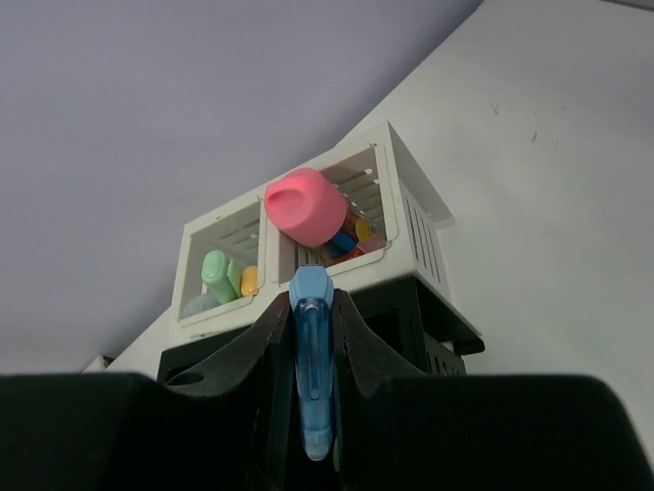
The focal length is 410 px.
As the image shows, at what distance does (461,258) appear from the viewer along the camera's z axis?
32.4 cm

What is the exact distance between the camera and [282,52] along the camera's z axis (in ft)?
1.320

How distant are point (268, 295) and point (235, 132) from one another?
256 mm

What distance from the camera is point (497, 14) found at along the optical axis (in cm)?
41.9

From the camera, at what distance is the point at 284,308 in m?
0.123

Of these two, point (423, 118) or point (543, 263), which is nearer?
point (543, 263)

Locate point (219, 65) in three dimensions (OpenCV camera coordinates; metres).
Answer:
(-0.106, -0.176, 0.386)

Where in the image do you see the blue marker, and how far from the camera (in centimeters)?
[312, 373], 12.8 centimeters

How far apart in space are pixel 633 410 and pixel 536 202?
0.503 feet

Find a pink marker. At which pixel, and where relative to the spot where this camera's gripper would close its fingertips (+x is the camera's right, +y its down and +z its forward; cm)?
(305,208), offset (-0.8, -4.2, 7.8)

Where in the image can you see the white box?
(414, 230)

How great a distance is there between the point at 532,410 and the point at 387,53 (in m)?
0.479

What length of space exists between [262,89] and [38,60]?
192 millimetres

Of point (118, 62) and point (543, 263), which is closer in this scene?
point (543, 263)

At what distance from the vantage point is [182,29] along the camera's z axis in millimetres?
355

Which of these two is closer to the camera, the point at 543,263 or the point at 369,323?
the point at 369,323

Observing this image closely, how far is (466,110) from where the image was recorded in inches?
15.27

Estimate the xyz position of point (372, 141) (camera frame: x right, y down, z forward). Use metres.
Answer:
(0.027, -0.066, 0.248)

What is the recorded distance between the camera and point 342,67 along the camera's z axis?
1.433 ft

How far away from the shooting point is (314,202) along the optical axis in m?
0.226
